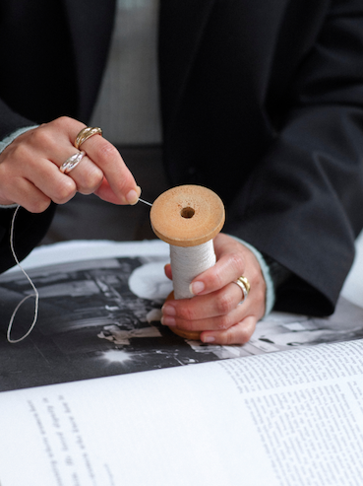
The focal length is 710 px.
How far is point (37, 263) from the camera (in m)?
0.72
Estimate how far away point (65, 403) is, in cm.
47.6
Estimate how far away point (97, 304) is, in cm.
65.2
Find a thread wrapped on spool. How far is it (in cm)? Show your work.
Location: (188, 235)
Opposite edges: (186, 337), (188, 185)
Size in pixels = sqrt((188 - 186)**2 + (337 - 185)**2) = 152 px
True size ~ 11.6 cm
Depth = focal length * true size / size in pixels = 710 * 11.6 / 152 = 54.2 cm
